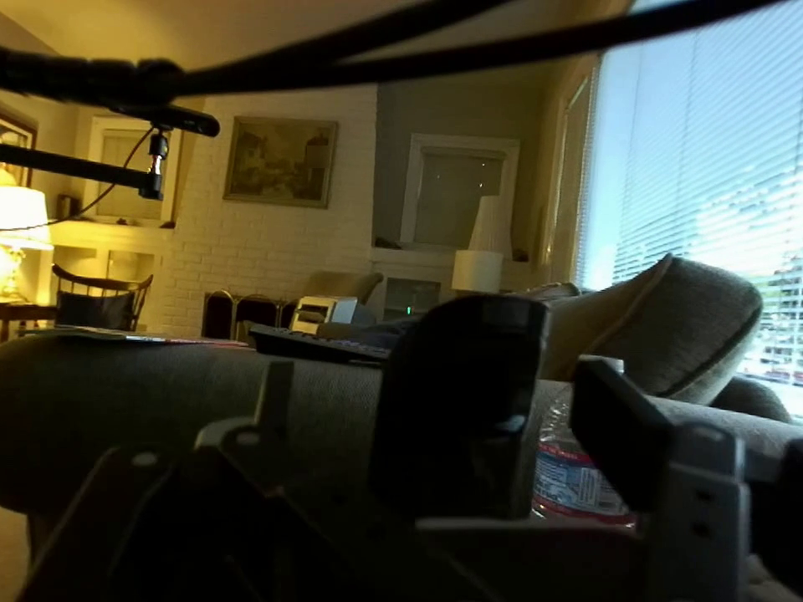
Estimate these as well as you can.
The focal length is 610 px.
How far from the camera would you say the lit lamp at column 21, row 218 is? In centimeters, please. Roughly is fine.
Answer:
428 cm
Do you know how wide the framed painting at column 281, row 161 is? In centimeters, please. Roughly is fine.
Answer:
70 cm
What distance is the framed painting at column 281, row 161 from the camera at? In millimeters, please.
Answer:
4016 mm
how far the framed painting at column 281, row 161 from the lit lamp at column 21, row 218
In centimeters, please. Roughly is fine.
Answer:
188 cm
